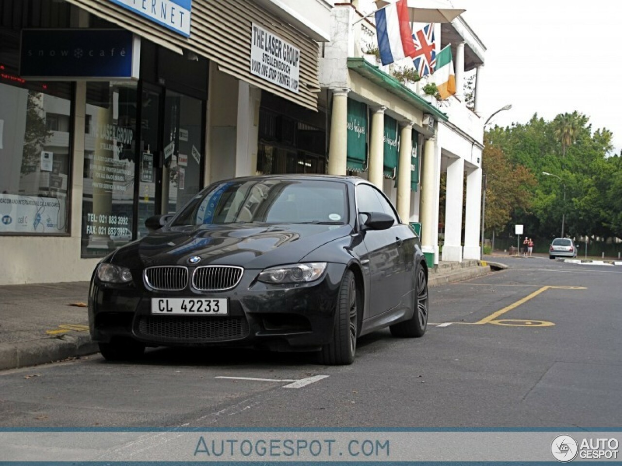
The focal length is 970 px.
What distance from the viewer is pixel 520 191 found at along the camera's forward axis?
7875 cm

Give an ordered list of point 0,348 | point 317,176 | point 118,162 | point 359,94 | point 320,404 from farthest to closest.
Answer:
point 359,94 → point 118,162 → point 317,176 → point 0,348 → point 320,404

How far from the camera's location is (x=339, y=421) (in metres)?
5.50

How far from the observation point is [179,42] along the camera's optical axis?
42.9ft

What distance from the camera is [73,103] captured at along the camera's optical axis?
14.4m

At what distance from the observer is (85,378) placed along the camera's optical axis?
704 centimetres

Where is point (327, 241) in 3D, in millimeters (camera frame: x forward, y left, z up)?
(7883, -137, -69)

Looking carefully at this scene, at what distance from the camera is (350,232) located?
27.6 ft

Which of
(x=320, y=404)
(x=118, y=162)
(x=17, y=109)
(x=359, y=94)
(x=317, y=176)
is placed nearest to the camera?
(x=320, y=404)

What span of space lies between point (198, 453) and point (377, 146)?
65.2 feet

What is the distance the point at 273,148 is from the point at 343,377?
15.8 metres

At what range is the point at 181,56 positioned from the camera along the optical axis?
1775 centimetres

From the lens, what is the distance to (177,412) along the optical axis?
18.7ft

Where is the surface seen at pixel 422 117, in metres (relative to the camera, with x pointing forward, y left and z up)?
(29.06, -3.35, 3.47)

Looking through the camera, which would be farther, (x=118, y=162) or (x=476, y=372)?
(x=118, y=162)

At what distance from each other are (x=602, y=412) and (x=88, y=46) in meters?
8.94

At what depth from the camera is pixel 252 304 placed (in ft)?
23.8

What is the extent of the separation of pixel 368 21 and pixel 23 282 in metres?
12.6

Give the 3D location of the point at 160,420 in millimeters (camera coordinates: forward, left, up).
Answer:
(5461, 851, -1057)

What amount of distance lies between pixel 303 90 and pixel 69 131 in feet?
19.3

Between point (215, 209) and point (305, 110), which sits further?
point (305, 110)

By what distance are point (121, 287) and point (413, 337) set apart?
3.87m

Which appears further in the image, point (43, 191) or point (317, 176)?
point (43, 191)
